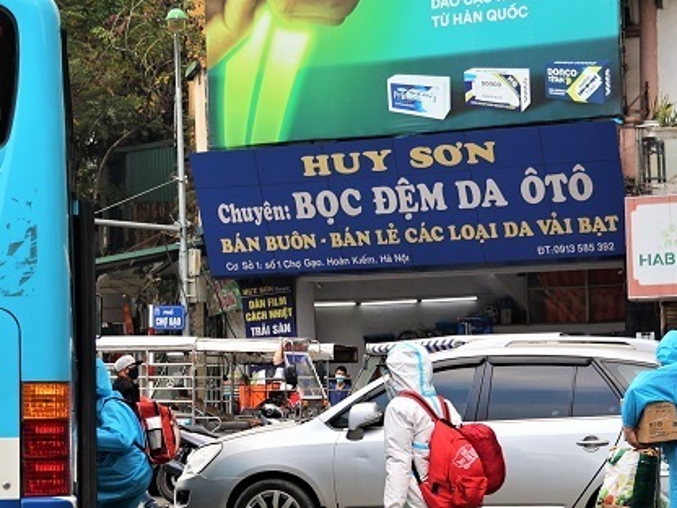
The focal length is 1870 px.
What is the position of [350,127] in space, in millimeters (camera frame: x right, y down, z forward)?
(217, -2162, 32398)

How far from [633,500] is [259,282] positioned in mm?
23120

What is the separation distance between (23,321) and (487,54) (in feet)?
76.9

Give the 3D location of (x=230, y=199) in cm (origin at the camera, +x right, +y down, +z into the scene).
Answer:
(-194, -98, 3409)

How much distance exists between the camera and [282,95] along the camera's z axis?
33.2 metres

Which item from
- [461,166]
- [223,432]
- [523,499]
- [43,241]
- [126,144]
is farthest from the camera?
[126,144]

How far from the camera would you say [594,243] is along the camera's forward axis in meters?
30.5

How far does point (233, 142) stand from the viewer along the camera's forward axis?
33.8m

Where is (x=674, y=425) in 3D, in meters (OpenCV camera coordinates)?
(2.10, 1.07, 11.57)

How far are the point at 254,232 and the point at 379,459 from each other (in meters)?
18.9

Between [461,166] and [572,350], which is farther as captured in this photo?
[461,166]

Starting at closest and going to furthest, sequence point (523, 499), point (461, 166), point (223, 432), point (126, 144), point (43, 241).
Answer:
point (43, 241) < point (523, 499) < point (223, 432) < point (461, 166) < point (126, 144)

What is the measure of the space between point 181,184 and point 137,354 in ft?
28.7

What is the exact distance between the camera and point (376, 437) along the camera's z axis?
15.5 meters

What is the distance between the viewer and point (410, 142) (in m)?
31.5

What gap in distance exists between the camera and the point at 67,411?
7.91 metres

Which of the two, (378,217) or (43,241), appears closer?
(43,241)

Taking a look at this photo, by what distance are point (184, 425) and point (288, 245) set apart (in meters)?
9.53

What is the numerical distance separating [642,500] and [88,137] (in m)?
31.5

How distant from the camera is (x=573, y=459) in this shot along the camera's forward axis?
15.0 metres

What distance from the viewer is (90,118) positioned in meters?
41.9

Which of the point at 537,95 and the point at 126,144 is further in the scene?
the point at 126,144

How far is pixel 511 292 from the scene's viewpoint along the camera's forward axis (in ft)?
107
